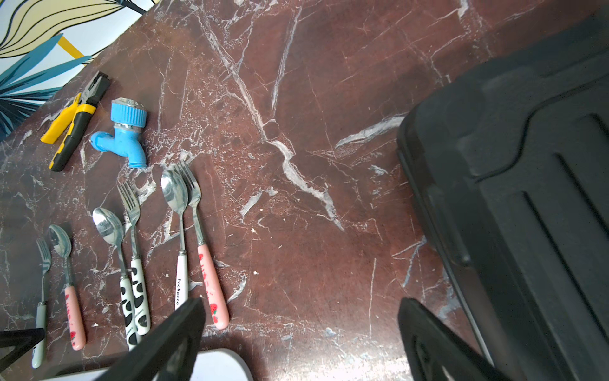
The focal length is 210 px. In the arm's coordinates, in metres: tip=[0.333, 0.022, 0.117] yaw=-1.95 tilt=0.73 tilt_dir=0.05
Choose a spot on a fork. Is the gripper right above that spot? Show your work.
Fork: at (219, 308)
Going straight down, the gripper lands at: (340, 271)
Offset right in the image ~ -0.123 m
Offset up in the image ~ -0.040 m
Image right, in the arm's axes = (cos(yaw), sin(yaw)) = (cos(-1.95), sin(-1.95)) = (-0.370, -0.929)
Image up, in the arm's axes = (-sin(yaw), cos(yaw)) = (0.929, -0.370)
Move = offset right * image right + offset up * image up = -0.123 * (-0.370, -0.929) + (-0.040) * (0.929, -0.370) = (0.008, 0.129) m
Goal = tip + move = (0.333, 0.022) + (0.008, 0.129) = (0.341, 0.151) m
Length of the move = sqrt(0.008**2 + 0.129**2) = 0.129 m
Lined up (within 0.02 m)? 0.129 >= 0.02, so no
